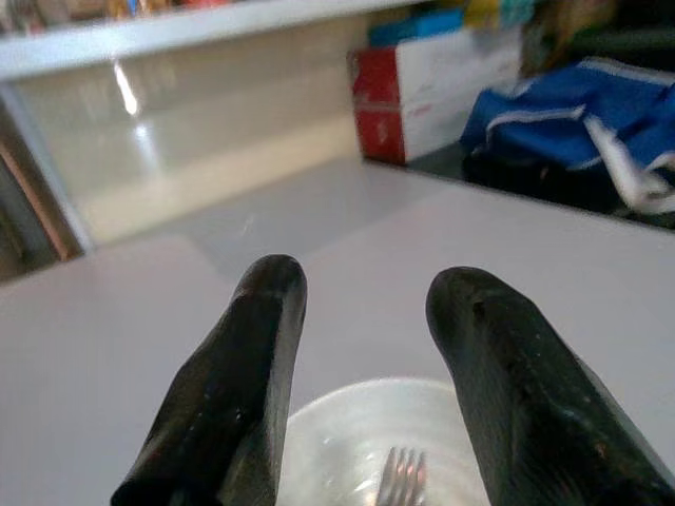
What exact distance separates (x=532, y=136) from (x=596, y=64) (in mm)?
187

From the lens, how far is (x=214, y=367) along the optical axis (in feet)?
0.201

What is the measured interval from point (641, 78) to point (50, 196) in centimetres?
86.0

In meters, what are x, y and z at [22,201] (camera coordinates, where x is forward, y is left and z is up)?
(0.653, 0.481, 0.074)

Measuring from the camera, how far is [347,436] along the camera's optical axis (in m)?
0.242

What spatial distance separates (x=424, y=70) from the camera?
74.8 cm

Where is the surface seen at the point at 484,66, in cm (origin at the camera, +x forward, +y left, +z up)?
(81.1, -28.2, 35.0)

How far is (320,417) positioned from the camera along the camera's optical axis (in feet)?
0.798

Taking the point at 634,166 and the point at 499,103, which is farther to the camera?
the point at 499,103

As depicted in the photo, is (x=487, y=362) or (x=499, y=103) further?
(x=499, y=103)

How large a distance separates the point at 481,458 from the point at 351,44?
2.810 feet

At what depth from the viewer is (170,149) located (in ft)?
2.367

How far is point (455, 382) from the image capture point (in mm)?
94

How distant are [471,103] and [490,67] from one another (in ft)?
0.257

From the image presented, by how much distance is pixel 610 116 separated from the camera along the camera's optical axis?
0.539m

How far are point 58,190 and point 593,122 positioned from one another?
76.9 centimetres

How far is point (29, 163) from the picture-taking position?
0.637m

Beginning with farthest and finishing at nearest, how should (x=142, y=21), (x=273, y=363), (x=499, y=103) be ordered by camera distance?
1. (x=499, y=103)
2. (x=142, y=21)
3. (x=273, y=363)

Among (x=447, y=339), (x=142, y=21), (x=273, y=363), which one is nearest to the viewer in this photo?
(x=273, y=363)

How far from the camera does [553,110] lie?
0.555 metres

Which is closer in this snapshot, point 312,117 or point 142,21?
point 142,21

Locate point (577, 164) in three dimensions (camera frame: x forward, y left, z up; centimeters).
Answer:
(55.0, -31.1, 11.0)

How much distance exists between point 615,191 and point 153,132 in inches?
26.76
